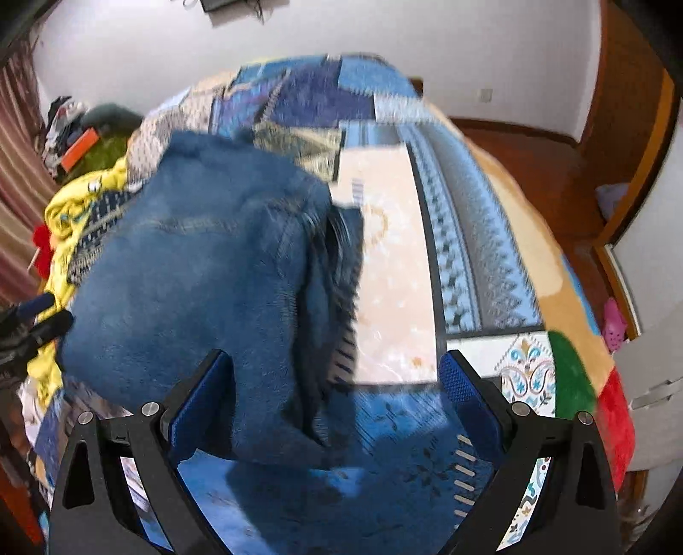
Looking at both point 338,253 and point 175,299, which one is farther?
point 338,253

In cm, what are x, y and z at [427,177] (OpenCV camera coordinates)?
(10.5, -11.7, 26.1)

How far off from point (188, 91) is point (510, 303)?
87.0cm

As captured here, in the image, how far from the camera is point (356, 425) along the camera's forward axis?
0.146 meters

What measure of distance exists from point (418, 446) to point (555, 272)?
0.197 m

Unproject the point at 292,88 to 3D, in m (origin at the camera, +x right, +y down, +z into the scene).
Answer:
(-0.083, -0.402, 0.431)

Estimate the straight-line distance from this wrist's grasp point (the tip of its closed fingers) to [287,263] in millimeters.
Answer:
57

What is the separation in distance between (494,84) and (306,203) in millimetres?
1713

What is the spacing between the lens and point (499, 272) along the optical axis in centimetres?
18.1

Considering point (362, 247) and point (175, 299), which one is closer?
point (175, 299)

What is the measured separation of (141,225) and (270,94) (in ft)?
1.355

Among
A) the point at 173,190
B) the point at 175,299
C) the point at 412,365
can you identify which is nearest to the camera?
the point at 175,299

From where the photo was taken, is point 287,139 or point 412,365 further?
point 287,139

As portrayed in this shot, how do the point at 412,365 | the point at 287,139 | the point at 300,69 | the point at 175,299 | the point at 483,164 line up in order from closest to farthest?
the point at 175,299
the point at 412,365
the point at 483,164
the point at 287,139
the point at 300,69

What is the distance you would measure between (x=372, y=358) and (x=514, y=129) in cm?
192.1

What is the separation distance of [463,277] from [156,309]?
0.216 m

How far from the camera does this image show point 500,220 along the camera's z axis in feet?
0.686

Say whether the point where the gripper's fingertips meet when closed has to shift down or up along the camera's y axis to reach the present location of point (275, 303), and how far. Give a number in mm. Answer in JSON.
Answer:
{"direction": "up", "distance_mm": 26}

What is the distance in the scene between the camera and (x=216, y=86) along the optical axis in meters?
0.519

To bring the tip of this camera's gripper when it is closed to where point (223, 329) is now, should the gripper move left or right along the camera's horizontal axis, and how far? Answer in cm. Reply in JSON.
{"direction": "left", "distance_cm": 5.8}

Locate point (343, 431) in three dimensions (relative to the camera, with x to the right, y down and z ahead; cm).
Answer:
(0.7, 9.1, 14.3)

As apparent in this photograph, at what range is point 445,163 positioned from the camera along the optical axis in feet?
0.887

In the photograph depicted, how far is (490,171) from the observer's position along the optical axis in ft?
0.848

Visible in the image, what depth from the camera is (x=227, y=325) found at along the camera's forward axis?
128mm

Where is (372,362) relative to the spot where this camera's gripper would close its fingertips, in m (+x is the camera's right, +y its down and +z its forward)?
(0.026, 0.019, 0.045)

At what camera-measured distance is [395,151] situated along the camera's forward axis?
0.309 m

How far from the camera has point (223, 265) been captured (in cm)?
14.5
